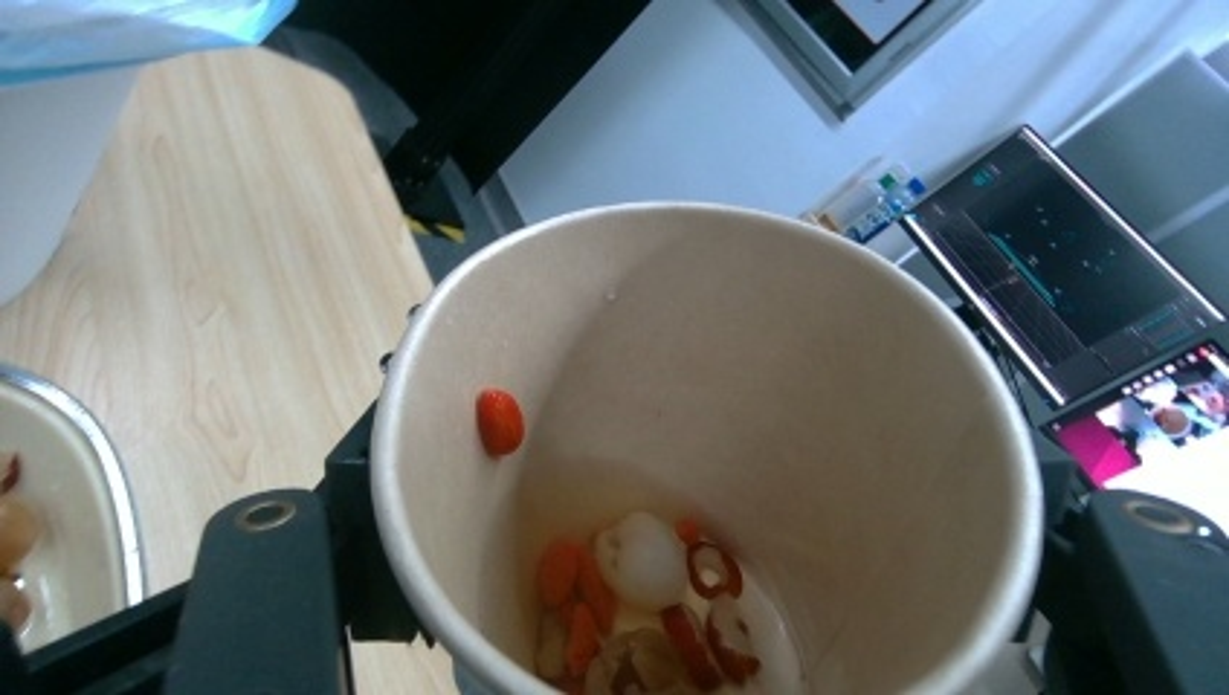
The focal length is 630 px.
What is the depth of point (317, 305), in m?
0.424
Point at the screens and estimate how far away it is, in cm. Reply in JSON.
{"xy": [1076, 276], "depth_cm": 145.8}
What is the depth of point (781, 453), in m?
0.117
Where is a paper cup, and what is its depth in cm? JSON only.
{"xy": [813, 360], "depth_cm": 10.3}
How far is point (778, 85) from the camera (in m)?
1.424
